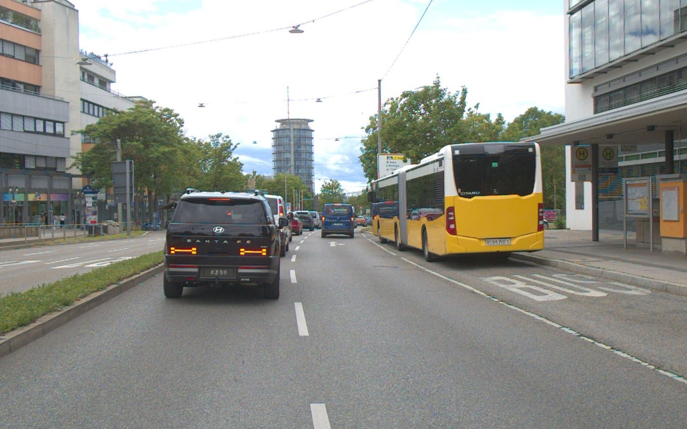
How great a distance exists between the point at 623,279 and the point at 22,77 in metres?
75.3

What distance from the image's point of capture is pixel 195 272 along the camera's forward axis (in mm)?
10503

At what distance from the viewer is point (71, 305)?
31.2 feet

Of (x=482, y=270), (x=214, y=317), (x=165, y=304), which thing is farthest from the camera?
(x=482, y=270)

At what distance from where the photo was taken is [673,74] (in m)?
26.4

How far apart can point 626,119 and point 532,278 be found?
225 inches

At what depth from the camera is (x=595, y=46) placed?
104 ft

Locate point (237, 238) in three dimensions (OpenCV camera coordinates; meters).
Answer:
(-1.58, 0.34, 10.52)

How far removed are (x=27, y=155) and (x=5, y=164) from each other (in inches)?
91.3

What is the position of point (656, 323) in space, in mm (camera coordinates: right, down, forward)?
(4133, 1367, 9307)

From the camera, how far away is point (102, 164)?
67.6 meters

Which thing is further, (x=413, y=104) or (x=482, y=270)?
(x=413, y=104)

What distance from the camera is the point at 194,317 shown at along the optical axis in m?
9.97

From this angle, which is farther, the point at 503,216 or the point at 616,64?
the point at 616,64

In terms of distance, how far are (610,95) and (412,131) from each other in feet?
30.6

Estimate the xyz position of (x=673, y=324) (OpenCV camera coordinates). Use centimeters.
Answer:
(433, 137, 924)

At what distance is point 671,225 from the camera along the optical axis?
18405mm

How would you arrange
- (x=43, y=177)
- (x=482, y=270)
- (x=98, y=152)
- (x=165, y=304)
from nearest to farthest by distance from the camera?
(x=165, y=304)
(x=482, y=270)
(x=98, y=152)
(x=43, y=177)

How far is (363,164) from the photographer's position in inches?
2253

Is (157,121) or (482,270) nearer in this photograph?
(482,270)

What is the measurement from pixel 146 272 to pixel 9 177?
208 feet

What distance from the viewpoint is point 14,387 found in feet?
19.6

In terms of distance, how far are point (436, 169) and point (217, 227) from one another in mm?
9851
